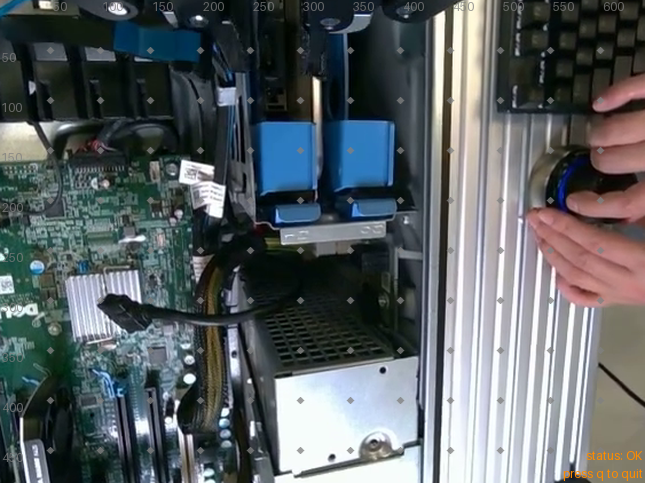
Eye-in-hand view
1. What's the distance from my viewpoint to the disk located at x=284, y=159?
172 mm
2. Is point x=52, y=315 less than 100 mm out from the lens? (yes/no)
No
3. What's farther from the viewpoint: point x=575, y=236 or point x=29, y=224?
Point x=575, y=236
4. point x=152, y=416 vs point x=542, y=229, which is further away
Point x=542, y=229
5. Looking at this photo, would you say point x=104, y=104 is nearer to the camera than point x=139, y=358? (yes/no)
Yes
